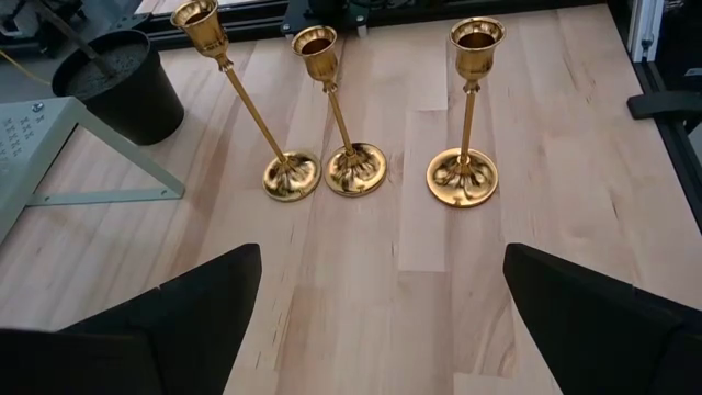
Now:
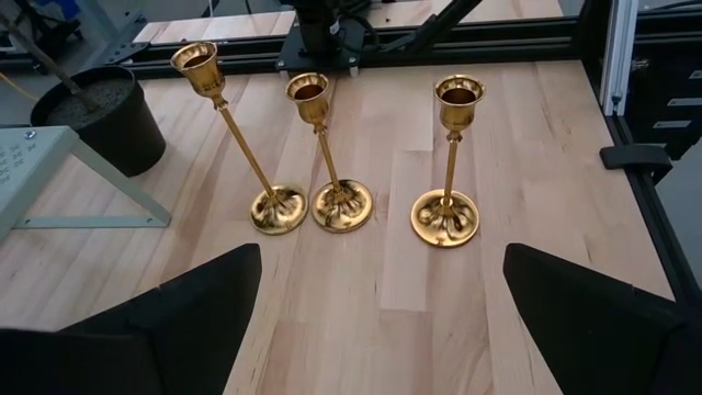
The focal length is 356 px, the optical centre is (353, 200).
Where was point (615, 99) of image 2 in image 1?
[646, 43]
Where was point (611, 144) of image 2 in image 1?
[640, 92]
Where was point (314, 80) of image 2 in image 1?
[321, 34]
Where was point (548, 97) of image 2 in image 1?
[571, 46]
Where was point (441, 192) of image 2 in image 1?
[457, 151]
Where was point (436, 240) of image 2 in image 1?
[453, 200]
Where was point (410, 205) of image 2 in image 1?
[426, 166]
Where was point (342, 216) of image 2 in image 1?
[356, 180]
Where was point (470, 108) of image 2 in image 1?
[488, 52]
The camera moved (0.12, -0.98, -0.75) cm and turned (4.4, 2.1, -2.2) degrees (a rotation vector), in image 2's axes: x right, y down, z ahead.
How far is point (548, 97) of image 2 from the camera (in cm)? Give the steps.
Same point in image 1: (571, 46)
Lens distortion: small
Without the rotation = (571, 46) rotated by (-4.4, -2.1, 2.2) degrees = (553, 88)
Disparity in y = 88 − 97 = -9 px, too small to triangulate
Depth by eye ≈ 44.4 cm
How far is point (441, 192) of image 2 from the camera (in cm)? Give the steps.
Same point in image 1: (457, 151)
Lens distortion: small
Without the rotation = (457, 151) rotated by (-4.4, -2.1, 2.2) degrees = (444, 183)
Disparity in y = 183 − 192 = -9 px, too small to triangulate
Depth by eye ≈ 37.3 cm
